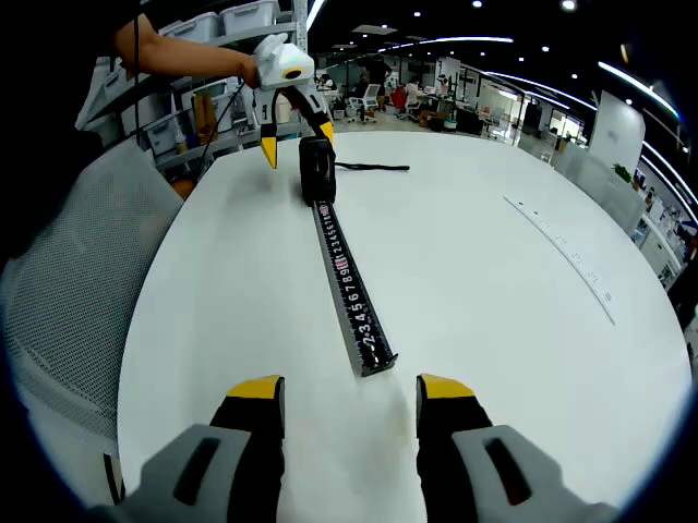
Estimate how far from the lens the spot at pixel [490, 345] is. (in mm) Answer: 163
If you measured from the camera, how much farther would the spot at pixel [450, 86] be than the spot at pixel [241, 220]? (in mm) Answer: 3319
What's the distance to the spot at pixel [417, 349] from the camera position? (in mm) Answer: 166
i need the depth for the spot at pixel [257, 268]
(in mm) Answer: 225
Guess how far the spot at pixel [510, 397] is from the lens. (in mm) Answer: 129
Distance between the spot at pixel [450, 86] and the spot at pixel [257, 268] please
(in mm) Answer: 5796
Taking depth into account, what's the distance between the spot at pixel [485, 394] and the spot at pixel [417, 349]? (in mm) Answer: 69
